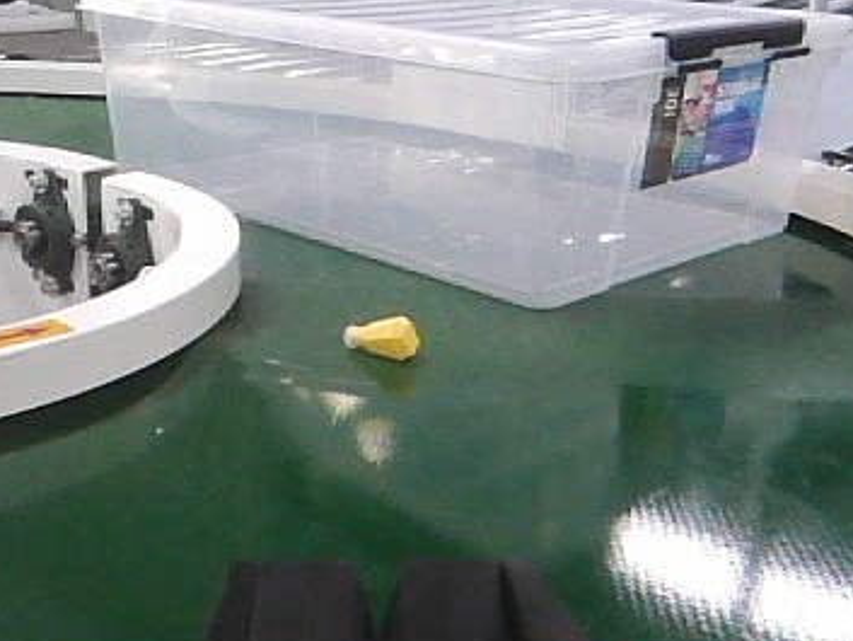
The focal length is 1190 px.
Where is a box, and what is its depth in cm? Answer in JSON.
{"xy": [530, 148], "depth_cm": 76.6}
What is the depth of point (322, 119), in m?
0.892
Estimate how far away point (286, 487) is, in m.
0.549
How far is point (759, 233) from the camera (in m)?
0.953
